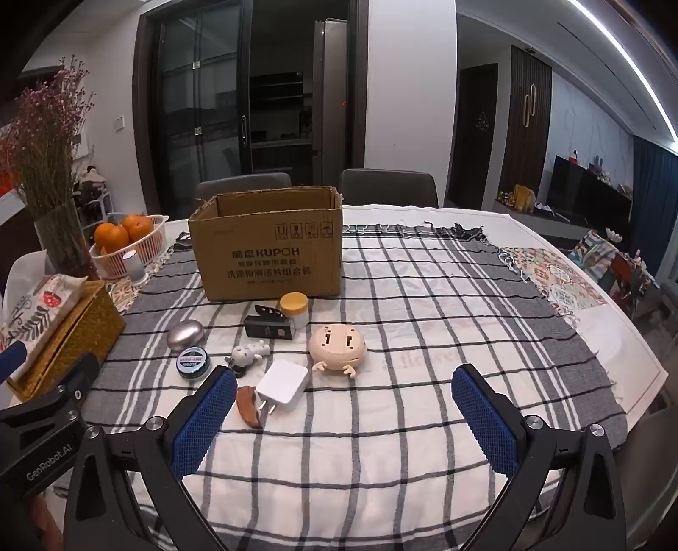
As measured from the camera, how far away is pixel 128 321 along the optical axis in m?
0.358

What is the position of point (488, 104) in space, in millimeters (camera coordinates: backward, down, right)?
(-2149, -2245, 1741)

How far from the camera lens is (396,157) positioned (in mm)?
1472

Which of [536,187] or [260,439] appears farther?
[536,187]

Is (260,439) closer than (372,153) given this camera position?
Yes

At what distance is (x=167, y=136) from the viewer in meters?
1.251

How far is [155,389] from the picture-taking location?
0.863 feet

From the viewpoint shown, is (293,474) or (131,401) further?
(131,401)

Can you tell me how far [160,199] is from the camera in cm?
152.0

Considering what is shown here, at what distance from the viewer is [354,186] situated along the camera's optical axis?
85.5 centimetres

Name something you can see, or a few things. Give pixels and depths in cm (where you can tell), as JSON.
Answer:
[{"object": "yellow-lidded jar", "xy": [295, 308], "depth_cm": 34.8}, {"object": "silver oval tin", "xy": [185, 335], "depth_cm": 31.6}, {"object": "woven tissue box", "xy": [64, 335]}, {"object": "beige round toy", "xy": [338, 346], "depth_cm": 30.0}, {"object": "open cardboard box", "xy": [269, 250], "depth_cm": 36.2}, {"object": "round black tin", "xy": [193, 361], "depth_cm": 28.7}]

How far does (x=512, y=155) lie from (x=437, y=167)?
58.87 inches

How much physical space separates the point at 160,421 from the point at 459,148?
4081mm

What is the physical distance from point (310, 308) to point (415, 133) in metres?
1.498

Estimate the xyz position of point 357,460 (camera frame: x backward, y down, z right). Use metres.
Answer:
(-0.220, 0.167, 0.014)

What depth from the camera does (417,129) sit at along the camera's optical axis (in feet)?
4.467

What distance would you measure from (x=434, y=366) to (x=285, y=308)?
213 millimetres

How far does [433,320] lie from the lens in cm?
38.8
